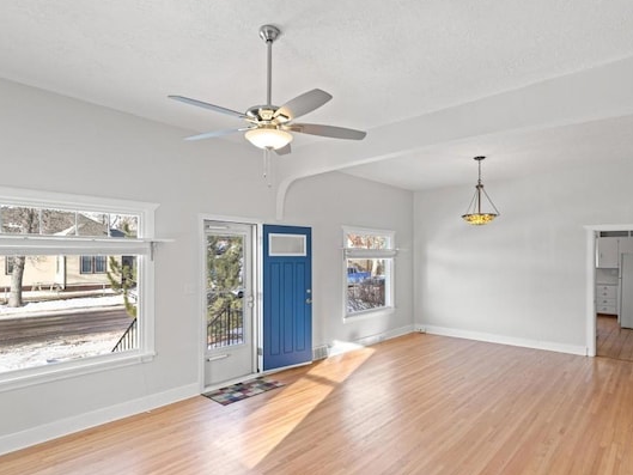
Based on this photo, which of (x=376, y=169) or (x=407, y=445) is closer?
(x=407, y=445)

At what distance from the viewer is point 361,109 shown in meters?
3.75

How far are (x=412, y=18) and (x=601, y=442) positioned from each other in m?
3.63

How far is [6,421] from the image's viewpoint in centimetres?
319

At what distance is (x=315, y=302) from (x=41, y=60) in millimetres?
4172

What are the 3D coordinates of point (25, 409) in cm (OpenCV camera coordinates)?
(-239, 142, 329)

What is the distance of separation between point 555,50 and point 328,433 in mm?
3459

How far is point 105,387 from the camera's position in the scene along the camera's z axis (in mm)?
3743

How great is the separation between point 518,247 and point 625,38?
4639 millimetres

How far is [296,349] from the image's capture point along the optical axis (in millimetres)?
5500

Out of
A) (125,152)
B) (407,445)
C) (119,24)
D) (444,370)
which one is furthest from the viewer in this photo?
(444,370)

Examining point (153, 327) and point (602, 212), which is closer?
point (153, 327)

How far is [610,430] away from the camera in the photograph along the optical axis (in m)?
3.37

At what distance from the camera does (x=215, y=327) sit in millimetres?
4781

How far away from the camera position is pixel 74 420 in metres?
3.53

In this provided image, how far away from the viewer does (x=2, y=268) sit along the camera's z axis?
10.9ft

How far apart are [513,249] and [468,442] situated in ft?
14.3

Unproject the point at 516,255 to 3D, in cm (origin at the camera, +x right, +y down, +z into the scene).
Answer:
(348, 32, 664)

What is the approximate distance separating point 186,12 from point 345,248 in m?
4.46

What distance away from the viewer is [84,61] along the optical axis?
296cm

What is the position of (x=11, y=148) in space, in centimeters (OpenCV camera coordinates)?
(-245, -71, 329)

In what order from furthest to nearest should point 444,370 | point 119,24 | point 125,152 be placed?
point 444,370
point 125,152
point 119,24

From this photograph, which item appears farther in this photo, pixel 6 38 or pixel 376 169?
pixel 376 169
